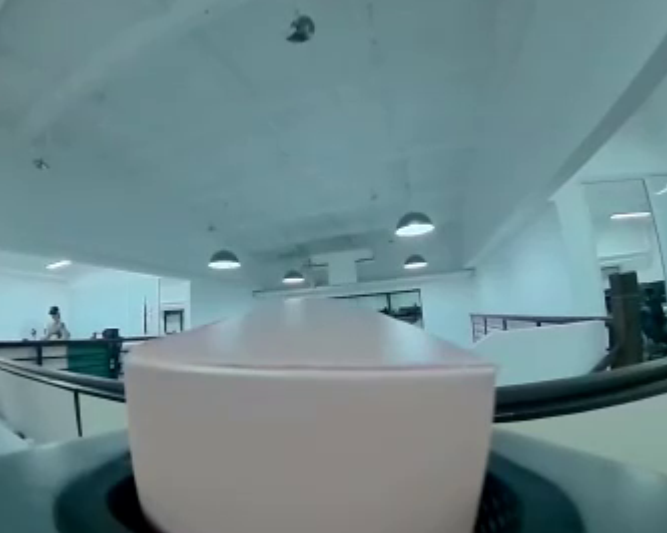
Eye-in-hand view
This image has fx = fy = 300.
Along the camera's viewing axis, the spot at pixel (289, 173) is 4.55 m out.
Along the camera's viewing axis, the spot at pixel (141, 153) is 3.64 m out.
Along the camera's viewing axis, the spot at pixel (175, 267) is 5.80 m out.
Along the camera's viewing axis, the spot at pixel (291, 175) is 4.62 m out.
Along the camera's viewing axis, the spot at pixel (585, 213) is 2.54 m out.
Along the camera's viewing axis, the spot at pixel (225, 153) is 3.92 m out.
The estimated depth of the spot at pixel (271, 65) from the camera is 2.58 m.
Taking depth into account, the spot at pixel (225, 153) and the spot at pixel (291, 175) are 1.10 m apart.
